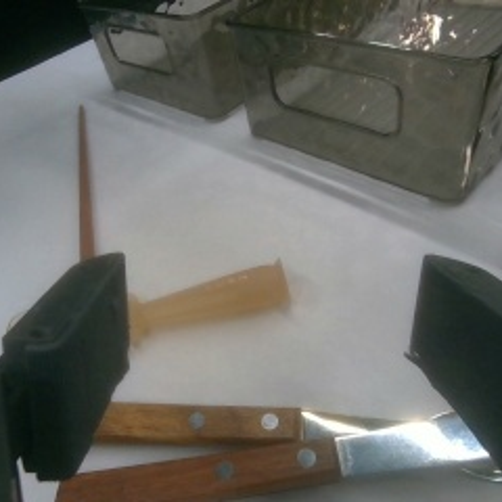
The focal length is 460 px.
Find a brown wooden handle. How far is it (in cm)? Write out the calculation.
Pixel: (172, 423)
Endpoints: (199, 442), (200, 406)
Size in the image = √((200 − 199)² + (442 − 406)²) = 36 px
Physical size ≈ 1.2 cm
Depth = focal length × physical size / size in the image = 460 × 1.2 / 36 = 15.3 cm
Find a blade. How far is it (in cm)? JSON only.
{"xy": [431, 444], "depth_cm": 14.0}
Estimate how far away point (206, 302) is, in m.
0.208
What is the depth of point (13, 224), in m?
0.298
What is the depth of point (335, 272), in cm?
21.6
